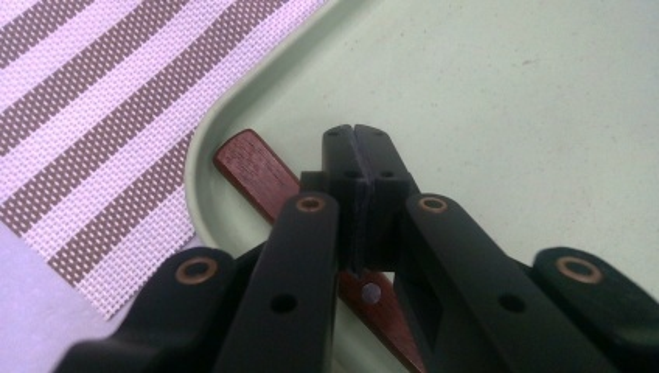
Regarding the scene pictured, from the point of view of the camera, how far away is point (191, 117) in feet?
0.366

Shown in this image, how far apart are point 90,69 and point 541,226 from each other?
0.160 metres

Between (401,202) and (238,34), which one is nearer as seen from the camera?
(401,202)

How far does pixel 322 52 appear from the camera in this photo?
0.377ft

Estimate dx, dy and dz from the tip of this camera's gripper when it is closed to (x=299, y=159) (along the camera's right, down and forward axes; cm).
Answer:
(-1.5, -0.4, 0.2)

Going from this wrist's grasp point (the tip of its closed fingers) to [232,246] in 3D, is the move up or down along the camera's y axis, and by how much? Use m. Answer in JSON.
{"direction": "down", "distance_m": 0.023}

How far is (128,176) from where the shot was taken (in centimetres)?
10.7

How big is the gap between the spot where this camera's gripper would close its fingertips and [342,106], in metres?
0.023

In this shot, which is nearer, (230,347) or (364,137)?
(230,347)

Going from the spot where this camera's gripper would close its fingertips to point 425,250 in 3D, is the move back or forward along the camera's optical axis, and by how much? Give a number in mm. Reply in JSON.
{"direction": "back", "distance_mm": 39}

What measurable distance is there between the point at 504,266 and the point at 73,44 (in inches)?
5.55

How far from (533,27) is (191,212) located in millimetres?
137

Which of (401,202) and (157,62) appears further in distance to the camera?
(157,62)

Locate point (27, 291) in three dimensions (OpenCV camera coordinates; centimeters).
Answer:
(-9.1, 3.1, 10.1)

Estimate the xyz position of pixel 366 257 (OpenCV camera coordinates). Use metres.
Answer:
(0.010, 0.019, 0.089)

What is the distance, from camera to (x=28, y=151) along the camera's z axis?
0.105m

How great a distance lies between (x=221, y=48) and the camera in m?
0.115

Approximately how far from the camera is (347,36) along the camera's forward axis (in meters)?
0.116

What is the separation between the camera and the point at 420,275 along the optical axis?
7.5cm

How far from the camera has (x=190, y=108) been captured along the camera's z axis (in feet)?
0.367

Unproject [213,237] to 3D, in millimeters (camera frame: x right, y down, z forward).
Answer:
(-33, 14, 97)

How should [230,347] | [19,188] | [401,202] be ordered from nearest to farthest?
[230,347] → [401,202] → [19,188]

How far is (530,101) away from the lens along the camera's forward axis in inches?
4.76

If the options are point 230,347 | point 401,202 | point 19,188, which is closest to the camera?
point 230,347

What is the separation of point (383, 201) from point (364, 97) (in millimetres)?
47

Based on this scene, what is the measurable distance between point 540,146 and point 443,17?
58 mm
